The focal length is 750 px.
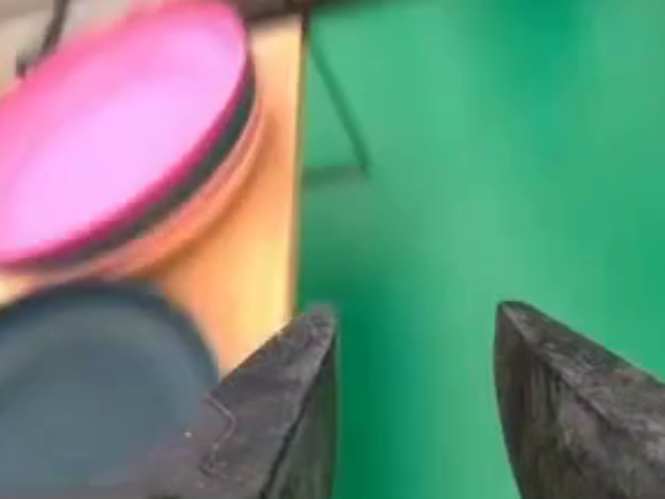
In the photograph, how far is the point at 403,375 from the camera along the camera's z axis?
1.587ft

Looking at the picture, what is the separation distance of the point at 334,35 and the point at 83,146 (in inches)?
13.28

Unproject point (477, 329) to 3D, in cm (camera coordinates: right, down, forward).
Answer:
(9.4, 5.2, 48.3)

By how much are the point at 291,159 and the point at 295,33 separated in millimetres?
114

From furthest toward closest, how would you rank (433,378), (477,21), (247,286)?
(477,21), (433,378), (247,286)

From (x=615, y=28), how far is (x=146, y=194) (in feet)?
1.385

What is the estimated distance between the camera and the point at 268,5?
75.6 centimetres

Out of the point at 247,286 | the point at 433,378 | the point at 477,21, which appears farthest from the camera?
the point at 477,21

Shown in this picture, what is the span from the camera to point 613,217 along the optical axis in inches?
19.47

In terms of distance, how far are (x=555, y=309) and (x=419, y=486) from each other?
0.139 meters

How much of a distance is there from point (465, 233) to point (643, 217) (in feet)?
0.389

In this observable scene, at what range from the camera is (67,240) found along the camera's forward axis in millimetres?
357

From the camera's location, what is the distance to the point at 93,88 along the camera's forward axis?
1.477ft

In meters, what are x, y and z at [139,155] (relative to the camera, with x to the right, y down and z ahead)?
(-0.104, -0.051, 0.405)

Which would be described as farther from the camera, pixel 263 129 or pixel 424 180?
pixel 424 180

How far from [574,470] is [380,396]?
41.0cm

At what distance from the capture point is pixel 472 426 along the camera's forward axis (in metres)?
0.450

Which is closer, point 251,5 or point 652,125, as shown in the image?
point 652,125

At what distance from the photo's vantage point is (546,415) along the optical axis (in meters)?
0.083

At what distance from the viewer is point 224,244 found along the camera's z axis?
399mm

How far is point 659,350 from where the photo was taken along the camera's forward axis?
1.432ft

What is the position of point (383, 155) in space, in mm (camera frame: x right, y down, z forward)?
(41, -76, 594)

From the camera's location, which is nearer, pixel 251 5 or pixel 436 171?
pixel 436 171
